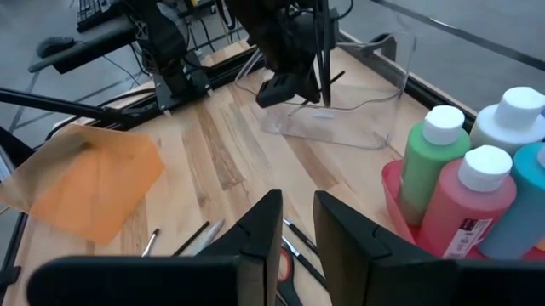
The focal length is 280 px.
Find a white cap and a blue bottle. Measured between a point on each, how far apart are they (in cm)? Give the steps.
White cap: pixel (487, 164), depth: about 18.9 cm
Blue bottle: pixel (517, 233), depth: about 24.2 cm
Difference across the image: about 9.2 cm
Depth difference = 24.2 - 18.9 = 5.3 cm
Distance = sqrt(difference across the image^2 + depth difference^2) = sqrt(9.2^2 + 5.3^2) = 10.6 cm
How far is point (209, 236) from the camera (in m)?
0.398
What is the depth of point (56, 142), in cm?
56.7
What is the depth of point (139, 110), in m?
0.621
